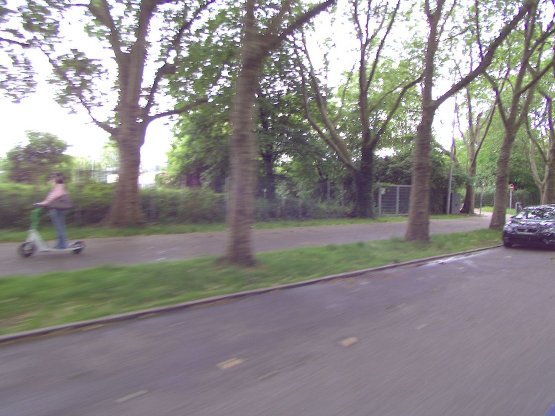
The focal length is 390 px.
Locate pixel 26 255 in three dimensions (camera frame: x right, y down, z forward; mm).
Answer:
(-5464, 1006, 8287)

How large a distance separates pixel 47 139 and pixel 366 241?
18731 millimetres

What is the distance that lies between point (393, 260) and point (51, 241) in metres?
7.98

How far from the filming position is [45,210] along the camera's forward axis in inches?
335

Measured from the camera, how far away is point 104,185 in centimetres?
1380

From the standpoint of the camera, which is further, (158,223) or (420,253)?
(158,223)

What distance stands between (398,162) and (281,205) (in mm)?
12946

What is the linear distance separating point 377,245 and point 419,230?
2.03 m

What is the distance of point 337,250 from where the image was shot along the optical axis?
411 inches

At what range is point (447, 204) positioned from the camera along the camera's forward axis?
31.5 m

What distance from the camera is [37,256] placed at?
8.29m

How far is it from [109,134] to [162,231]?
3745mm

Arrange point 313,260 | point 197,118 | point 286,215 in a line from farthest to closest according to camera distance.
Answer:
point 197,118 → point 286,215 → point 313,260

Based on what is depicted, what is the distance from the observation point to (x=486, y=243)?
44.9 feet

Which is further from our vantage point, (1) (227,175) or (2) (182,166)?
(2) (182,166)

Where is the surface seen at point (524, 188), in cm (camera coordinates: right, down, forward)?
(2845, -222, 4508)

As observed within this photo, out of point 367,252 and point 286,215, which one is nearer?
point 367,252

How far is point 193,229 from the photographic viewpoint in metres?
13.7

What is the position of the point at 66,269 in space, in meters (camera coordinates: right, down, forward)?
(-3.87, 1.08, 7.00)

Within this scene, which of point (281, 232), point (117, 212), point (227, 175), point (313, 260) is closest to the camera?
point (313, 260)

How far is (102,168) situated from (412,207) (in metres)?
10.8

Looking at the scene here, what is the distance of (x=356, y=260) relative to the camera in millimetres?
9311

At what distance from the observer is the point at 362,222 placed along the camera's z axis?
19862 millimetres
